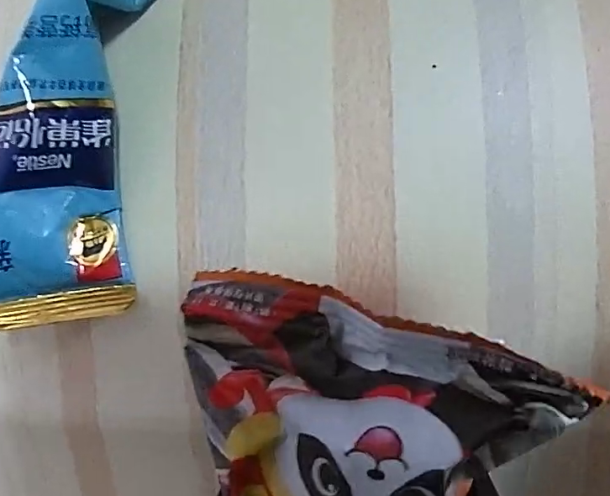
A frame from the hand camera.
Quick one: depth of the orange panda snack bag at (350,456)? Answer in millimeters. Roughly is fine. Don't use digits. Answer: Seventy-six millimetres
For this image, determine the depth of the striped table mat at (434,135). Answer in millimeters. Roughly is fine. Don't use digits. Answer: One hundred twenty millimetres
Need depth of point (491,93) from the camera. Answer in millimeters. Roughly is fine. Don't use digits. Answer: One hundred nineteen millimetres
